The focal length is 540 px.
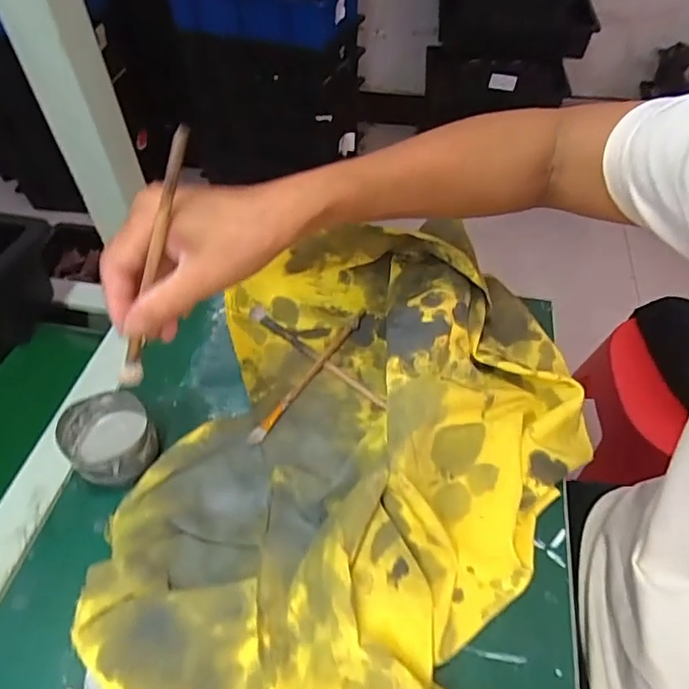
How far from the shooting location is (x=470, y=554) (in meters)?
0.388

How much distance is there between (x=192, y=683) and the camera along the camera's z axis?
34.1 centimetres

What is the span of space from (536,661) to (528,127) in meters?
0.358

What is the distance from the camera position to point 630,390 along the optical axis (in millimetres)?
855

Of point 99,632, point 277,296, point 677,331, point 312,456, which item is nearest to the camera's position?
point 99,632

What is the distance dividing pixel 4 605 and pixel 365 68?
206.9 centimetres

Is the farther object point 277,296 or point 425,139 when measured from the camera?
point 277,296

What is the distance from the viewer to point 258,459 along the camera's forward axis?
0.445 meters

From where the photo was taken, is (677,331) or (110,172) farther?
(677,331)

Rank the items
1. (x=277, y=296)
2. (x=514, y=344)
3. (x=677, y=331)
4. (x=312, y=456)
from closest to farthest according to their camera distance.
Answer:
(x=312, y=456)
(x=514, y=344)
(x=277, y=296)
(x=677, y=331)

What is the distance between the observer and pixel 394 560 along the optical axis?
1.163ft

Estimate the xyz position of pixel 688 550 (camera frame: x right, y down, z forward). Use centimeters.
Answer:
(23.6, 14.1, 36.8)

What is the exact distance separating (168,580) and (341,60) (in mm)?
1456

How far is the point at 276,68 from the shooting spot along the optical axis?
1.547 metres

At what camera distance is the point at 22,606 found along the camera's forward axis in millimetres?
376

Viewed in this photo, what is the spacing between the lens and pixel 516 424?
16.50 inches

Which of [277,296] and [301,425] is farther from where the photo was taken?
[277,296]

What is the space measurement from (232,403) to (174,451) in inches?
2.81

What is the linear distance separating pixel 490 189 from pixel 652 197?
0.104m

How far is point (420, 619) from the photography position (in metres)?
0.332

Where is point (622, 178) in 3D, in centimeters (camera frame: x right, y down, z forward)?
(16.8, -10.0, 32.4)

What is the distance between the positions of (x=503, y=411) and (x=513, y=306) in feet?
0.434

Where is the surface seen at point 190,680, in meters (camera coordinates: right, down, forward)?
(-0.098, 0.214, 0.342)
